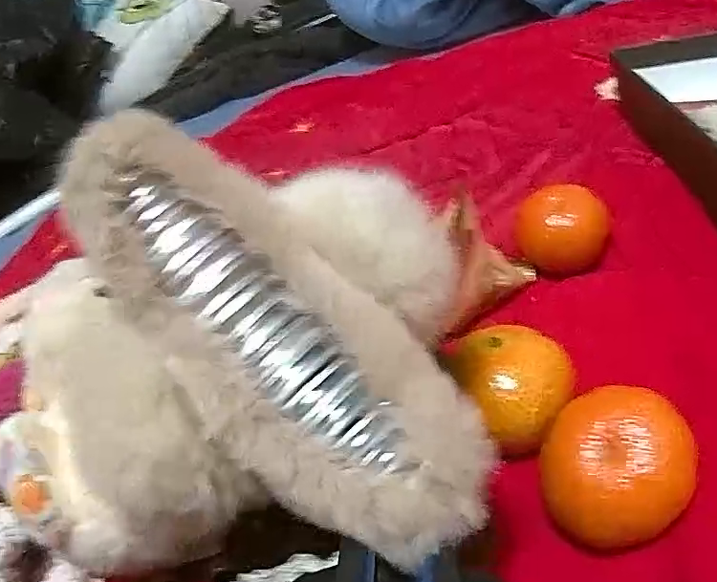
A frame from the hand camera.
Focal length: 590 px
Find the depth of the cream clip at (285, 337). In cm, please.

10.3 cm

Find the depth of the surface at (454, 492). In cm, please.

9.7 cm

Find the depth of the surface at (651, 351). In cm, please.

17.2 cm

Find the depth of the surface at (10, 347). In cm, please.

37.2 cm

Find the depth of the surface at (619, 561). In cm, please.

12.0 cm

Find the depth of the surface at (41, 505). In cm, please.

13.3 cm

